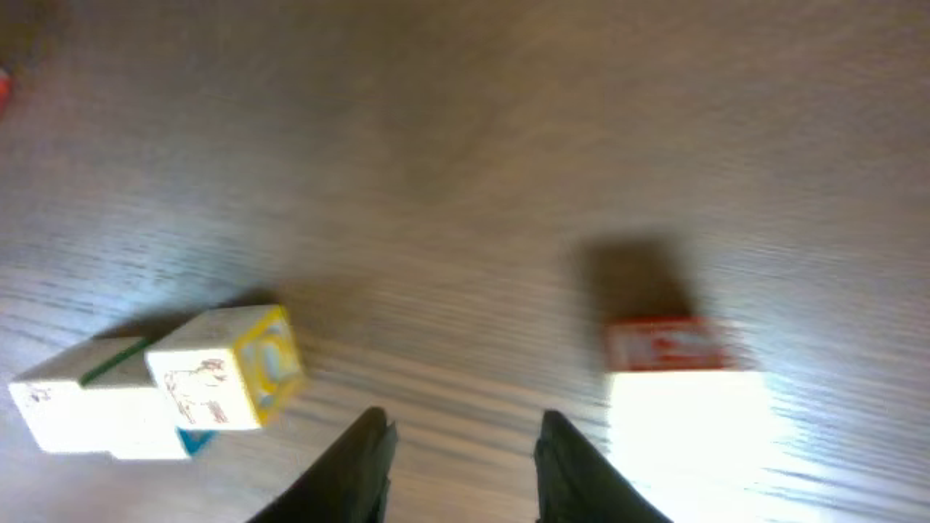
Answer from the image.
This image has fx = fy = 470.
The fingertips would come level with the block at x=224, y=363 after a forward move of 40 mm.
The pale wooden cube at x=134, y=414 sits 120 mm from the gripper's fingertips.
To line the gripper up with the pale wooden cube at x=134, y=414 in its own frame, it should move 105 mm left and 37 mm down.
